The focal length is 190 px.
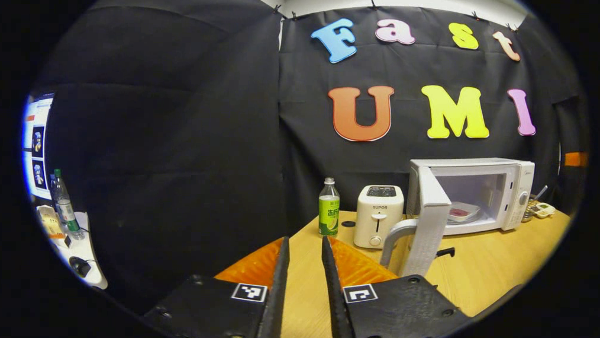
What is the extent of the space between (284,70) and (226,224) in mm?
952

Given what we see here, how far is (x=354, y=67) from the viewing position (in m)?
0.818

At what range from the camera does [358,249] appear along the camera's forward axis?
46.3cm

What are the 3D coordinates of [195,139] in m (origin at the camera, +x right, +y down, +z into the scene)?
(-0.389, -0.114, 0.619)

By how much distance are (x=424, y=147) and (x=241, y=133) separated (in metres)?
0.832

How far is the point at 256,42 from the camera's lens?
0.762m

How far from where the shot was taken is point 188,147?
0.601m

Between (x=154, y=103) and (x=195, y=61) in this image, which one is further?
(x=195, y=61)

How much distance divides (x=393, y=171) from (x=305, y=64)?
0.799 m

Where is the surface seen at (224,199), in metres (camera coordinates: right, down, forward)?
(-0.309, 0.146, 0.726)

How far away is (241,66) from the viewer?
2.376ft

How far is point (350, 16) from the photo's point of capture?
0.767 meters

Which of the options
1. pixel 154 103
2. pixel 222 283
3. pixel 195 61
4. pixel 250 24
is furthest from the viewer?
pixel 250 24

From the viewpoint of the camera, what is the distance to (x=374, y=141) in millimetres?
821

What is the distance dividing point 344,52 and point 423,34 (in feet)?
1.697

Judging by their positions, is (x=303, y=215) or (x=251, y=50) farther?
(x=303, y=215)

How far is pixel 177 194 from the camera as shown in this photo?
578mm
